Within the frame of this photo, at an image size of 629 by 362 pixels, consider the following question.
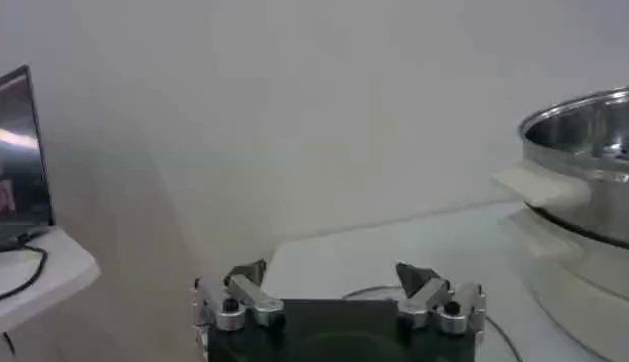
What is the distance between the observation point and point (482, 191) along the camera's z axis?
0.67m

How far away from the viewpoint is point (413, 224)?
683 mm

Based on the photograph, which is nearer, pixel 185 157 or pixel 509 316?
pixel 509 316

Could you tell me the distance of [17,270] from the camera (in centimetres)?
40.6

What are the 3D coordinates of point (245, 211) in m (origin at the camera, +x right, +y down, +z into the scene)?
(-0.154, 0.068, 0.757)

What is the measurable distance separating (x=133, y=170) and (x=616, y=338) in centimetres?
84.1

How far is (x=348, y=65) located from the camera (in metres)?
0.62

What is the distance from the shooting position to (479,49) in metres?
0.58

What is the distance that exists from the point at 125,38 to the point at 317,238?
0.56 m

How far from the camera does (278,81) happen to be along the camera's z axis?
0.65 metres

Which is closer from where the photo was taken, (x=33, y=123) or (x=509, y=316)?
(x=509, y=316)

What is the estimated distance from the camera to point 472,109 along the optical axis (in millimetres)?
619

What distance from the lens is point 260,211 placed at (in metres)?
0.75

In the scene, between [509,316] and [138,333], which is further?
[138,333]

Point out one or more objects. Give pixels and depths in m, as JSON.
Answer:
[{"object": "steamer", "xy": [592, 170], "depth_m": 0.269}]

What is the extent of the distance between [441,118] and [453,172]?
0.365 ft

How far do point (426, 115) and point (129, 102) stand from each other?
23.88 inches

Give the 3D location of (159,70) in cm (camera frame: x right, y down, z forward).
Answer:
(-31.0, -22.2, 67.5)
